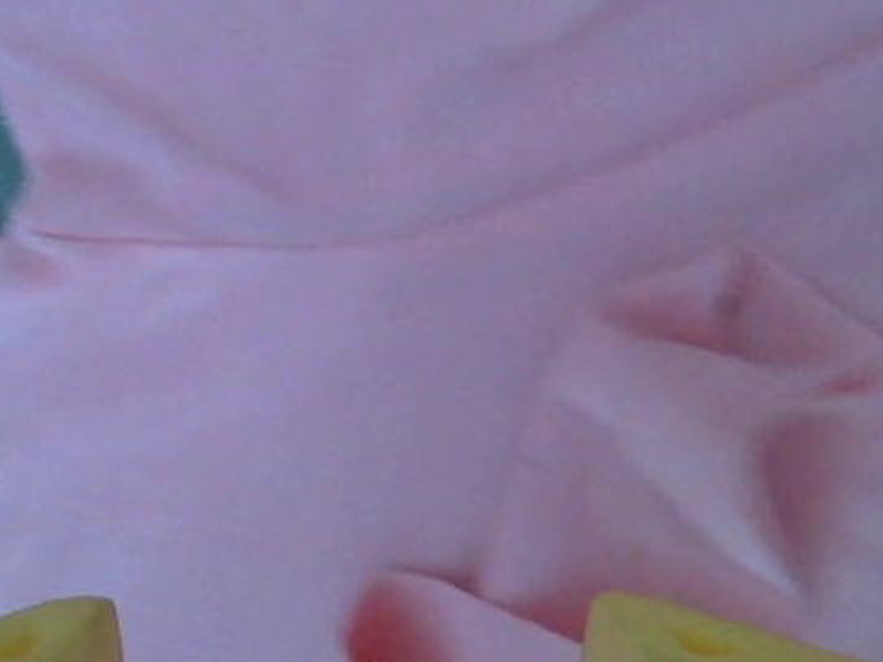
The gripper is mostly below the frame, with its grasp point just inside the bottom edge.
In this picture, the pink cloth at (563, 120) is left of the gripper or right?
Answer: In this image, the pink cloth at (563, 120) sits on the gripper's right.
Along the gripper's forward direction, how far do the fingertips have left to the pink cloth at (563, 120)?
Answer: Measured along the approach axis, the fingertips are short of the pink cloth at (563, 120) by 82 millimetres.
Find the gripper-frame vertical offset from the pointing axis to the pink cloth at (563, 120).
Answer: In the gripper frame, the vertical correction needed to align with the pink cloth at (563, 120) is 28 millimetres up.
